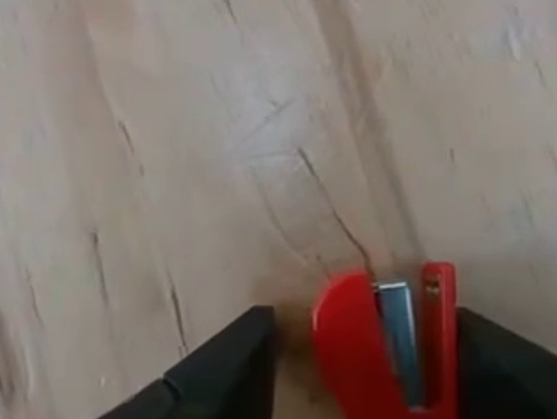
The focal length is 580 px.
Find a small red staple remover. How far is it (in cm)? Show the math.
Pixel: (389, 371)
Opposite edges: (326, 385), (456, 382)
Span in the image = sqrt((456 - 326)^2 + (385 - 382)^2) = 130 px
Actual span ≈ 2.2 cm
Distance from the camera = focal length * actual span / span in the image = 580 * 2.2 / 130 = 9.8 cm
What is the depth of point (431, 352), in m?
0.100
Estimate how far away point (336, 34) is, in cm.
10.9
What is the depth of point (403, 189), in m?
0.109
